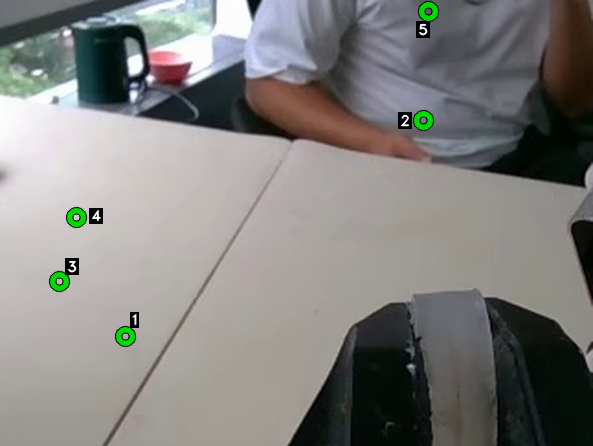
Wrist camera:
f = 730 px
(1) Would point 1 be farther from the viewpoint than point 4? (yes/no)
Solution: No
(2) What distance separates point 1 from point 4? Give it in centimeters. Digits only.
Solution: 15.6
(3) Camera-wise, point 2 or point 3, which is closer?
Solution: point 3
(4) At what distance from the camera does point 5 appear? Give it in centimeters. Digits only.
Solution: 97.8
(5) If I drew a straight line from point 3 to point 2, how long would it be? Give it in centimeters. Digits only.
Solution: 68.3
